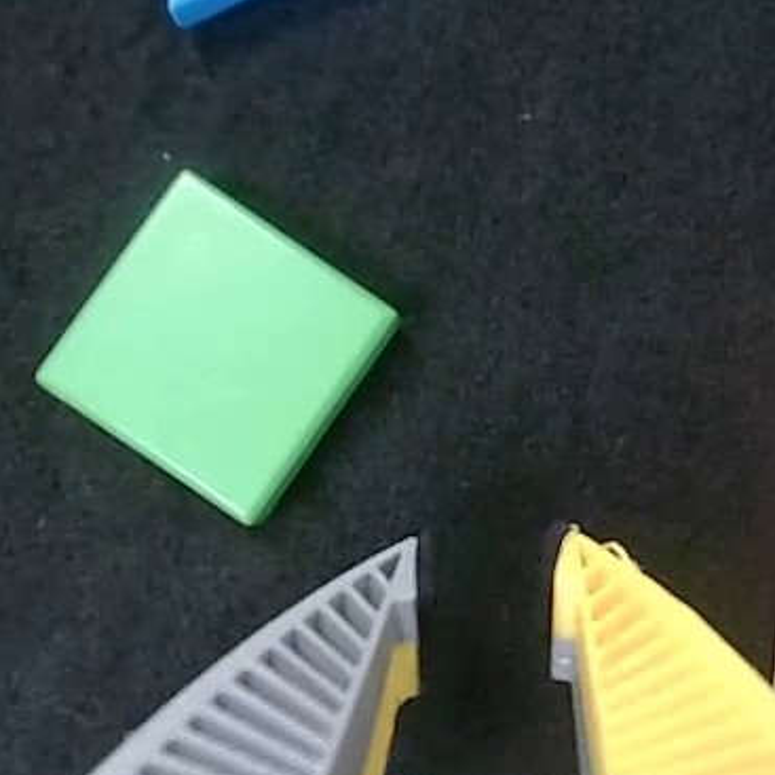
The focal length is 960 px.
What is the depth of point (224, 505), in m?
0.127
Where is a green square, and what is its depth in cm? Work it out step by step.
Location: (216, 345)
Endpoints: (108, 273), (327, 423)
Span in the image = √((327 − 108)² + (423 − 273)²) = 265 px
True span ≈ 3.5 cm
Distance = focal length × true span / span in the image = 960 × 3.5 / 265 = 12.7 cm
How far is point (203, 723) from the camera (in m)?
0.093
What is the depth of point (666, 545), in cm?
14.1
